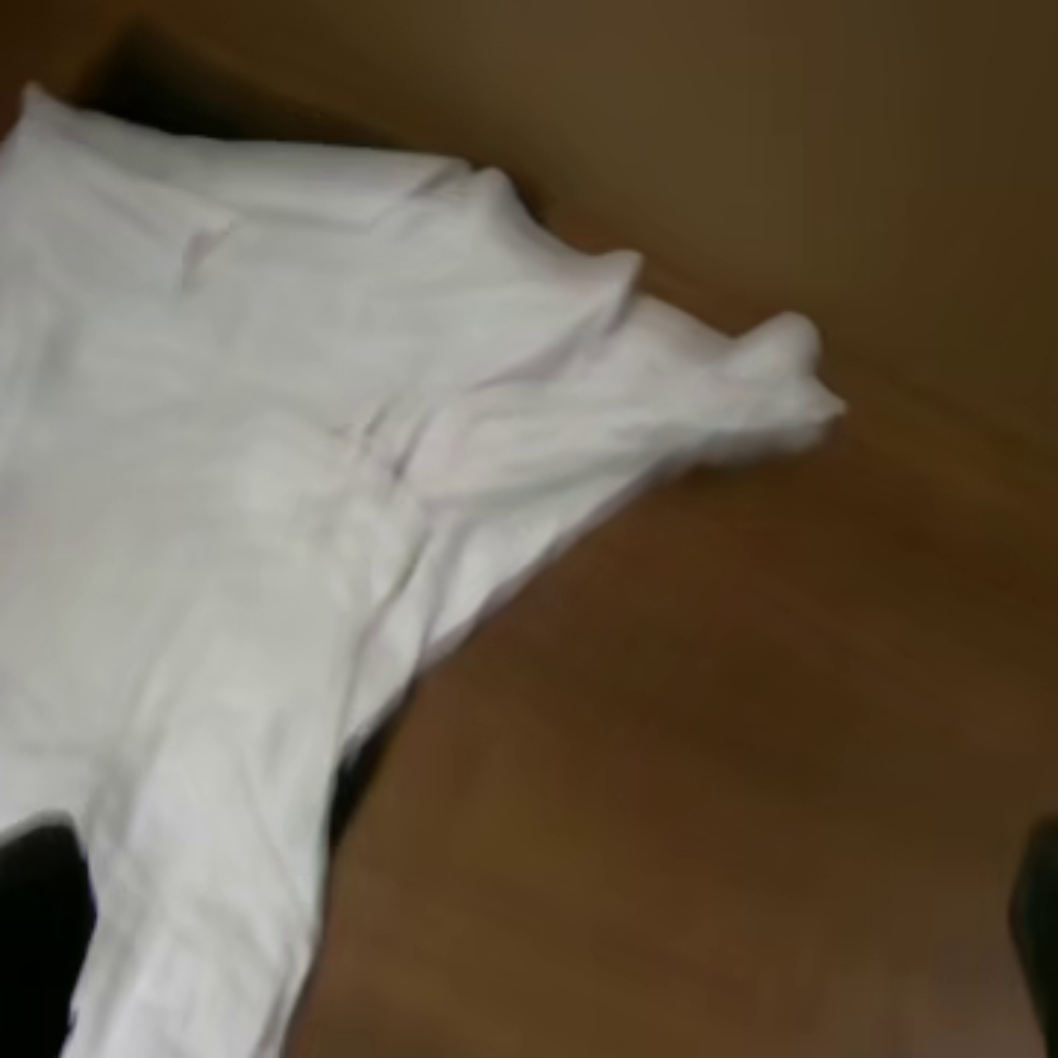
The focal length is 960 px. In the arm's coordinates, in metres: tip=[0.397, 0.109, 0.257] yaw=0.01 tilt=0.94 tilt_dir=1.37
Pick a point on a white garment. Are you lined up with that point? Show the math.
White garment: at (72, 589)
Going straight down, the gripper lands at: (337, 955)
Error right in the picture ~ -0.108 m
Error up in the picture ~ 0.116 m
Picture right, in the arm's axes = (cos(yaw), sin(yaw)) = (cos(0.01), sin(0.01)) = (1.000, 0.010)
Picture up, in the arm's axes = (-sin(yaw), cos(yaw)) = (-0.010, 1.000)
Move = error right * picture right + error up * picture up = -0.108 * (1.000, 0.010) + 0.116 * (-0.010, 1.000) = (-0.109, 0.115) m
Goal = tip + move = (0.397, 0.109) + (-0.109, 0.115) = (0.288, 0.224) m
Distance to move = sqrt((-0.109)**2 + 0.115**2) = 0.158 m
Lined up (within 0.02 m)? 0.158 >= 0.02, so no
